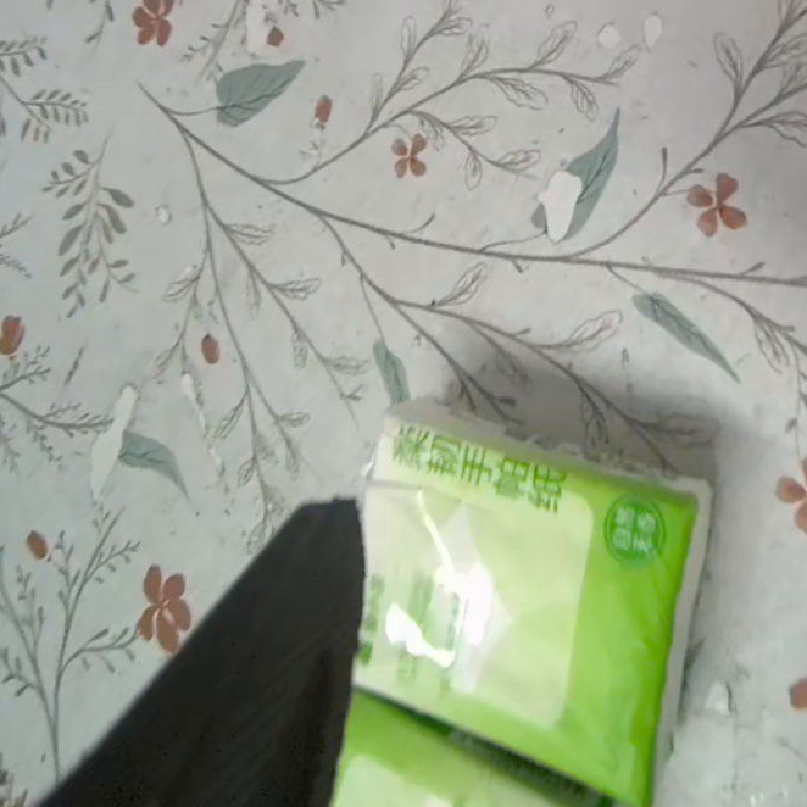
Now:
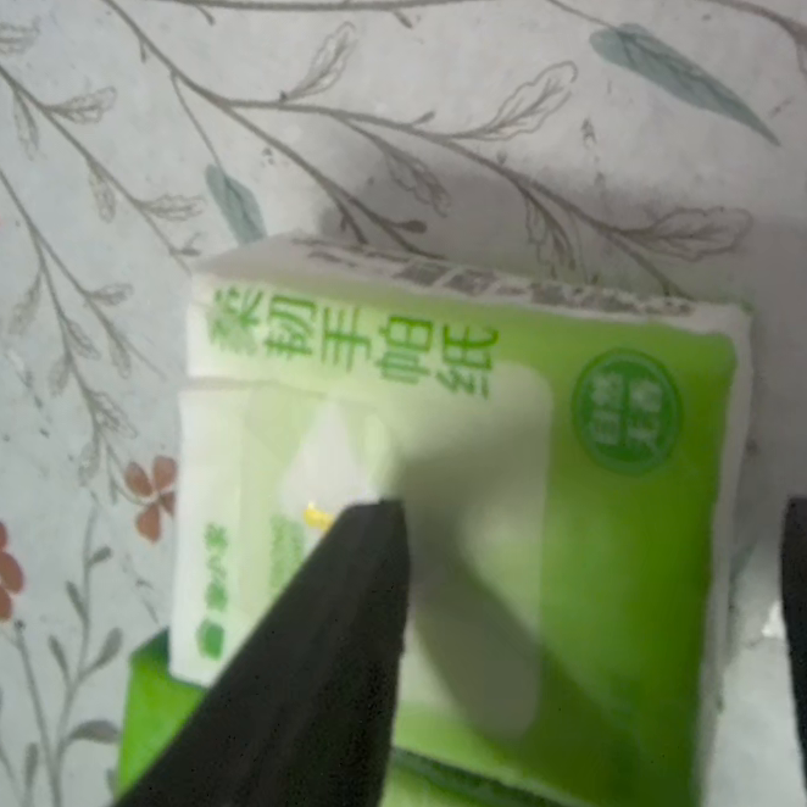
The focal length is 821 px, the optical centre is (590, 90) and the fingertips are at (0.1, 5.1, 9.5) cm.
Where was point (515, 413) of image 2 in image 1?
[571, 525]
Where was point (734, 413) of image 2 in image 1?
[696, 547]
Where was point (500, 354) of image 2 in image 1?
[566, 487]
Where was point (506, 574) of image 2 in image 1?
[552, 625]
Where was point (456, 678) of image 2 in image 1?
[515, 689]
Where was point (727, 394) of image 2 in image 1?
[693, 533]
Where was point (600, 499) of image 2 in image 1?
[613, 582]
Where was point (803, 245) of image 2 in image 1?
[750, 447]
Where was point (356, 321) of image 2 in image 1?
[484, 457]
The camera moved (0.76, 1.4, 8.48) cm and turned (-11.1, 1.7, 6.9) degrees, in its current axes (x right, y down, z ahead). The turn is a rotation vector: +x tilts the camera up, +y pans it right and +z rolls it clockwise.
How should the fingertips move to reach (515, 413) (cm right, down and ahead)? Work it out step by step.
Match in image 1: (571, 525)
Lens distortion: small, but non-square pixels can throw off triangulation
Estimated depth ~ 9.4 cm
Right of the camera ~ -0.9 cm
Down from the camera ~ 3.5 cm
Offset = (right, down, depth) - fingertips = (-0.9, 3.5, 9.4) - (0.1, 5.1, 9.5) = (-1.0, -1.6, -0.1) cm
Between the fingers? maybe
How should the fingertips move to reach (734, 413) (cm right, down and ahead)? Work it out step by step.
Match in image 1: (696, 547)
Lens distortion: small, but non-square pixels can throw off triangulation
Estimated depth ~ 9.5 cm
Right of the camera ~ 1.7 cm
Down from the camera ~ 3.5 cm
Offset = (right, down, depth) - fingertips = (1.7, 3.5, 9.5) - (0.1, 5.1, 9.5) = (1.6, -1.6, 0.0) cm
Between the fingers? maybe
